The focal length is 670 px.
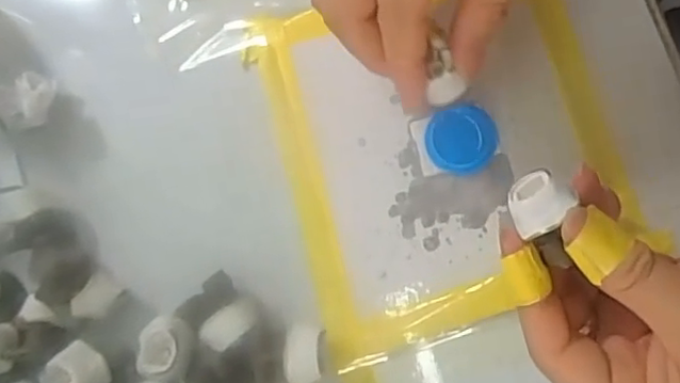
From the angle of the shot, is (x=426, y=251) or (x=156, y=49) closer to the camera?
(x=426, y=251)

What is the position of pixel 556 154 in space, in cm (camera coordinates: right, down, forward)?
(9.0, -1.5, 26.7)

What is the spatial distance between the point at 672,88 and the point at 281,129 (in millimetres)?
171

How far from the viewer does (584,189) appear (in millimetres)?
219

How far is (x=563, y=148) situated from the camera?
0.875 feet

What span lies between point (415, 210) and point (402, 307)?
39 mm

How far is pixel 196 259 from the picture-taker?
0.291 metres

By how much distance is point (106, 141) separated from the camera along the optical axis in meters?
0.314

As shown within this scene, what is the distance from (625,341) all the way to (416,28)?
0.128 m

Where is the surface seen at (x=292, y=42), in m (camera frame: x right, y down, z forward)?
(-0.020, -0.066, 0.298)

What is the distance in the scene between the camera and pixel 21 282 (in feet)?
1.011

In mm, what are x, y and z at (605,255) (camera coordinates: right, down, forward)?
(82, 20, 198)

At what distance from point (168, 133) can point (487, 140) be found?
0.459 feet

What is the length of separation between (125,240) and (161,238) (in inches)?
0.59

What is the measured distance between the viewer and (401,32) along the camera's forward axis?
0.227 metres

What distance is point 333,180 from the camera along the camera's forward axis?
0.942 feet

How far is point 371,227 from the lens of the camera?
0.916ft

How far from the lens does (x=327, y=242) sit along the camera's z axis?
0.925 ft

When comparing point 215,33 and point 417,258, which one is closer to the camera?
point 417,258

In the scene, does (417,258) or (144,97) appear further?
(144,97)

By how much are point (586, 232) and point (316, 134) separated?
13.2 cm
